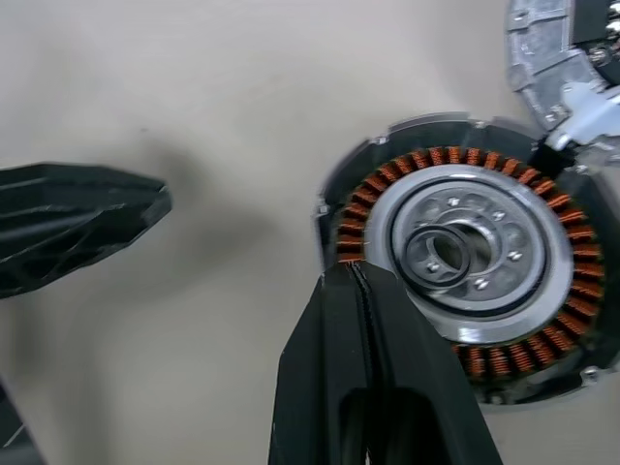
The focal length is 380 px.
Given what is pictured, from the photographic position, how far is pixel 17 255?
9.7 centimetres

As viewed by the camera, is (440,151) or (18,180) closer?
(18,180)

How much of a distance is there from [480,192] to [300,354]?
0.088 metres

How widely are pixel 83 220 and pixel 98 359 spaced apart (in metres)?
0.061

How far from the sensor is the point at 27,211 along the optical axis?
0.095m

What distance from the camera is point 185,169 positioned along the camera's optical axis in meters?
0.171

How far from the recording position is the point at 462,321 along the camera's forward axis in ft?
0.348

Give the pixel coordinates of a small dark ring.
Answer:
(437,258)

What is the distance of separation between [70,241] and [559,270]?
0.449ft

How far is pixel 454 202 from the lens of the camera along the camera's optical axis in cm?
12.3

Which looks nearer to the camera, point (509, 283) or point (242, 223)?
point (509, 283)

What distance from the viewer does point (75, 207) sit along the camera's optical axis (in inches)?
3.91

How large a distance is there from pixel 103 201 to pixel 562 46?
5.66 inches

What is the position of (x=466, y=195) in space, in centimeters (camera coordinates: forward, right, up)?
(12.4, 5.2, 1.2)

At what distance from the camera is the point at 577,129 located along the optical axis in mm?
118

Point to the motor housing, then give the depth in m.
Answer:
(455, 280), 0.111 m

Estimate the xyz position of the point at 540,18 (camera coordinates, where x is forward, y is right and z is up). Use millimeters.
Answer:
(118, 73, 66)

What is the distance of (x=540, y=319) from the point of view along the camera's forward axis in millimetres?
104

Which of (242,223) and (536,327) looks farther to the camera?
(242,223)
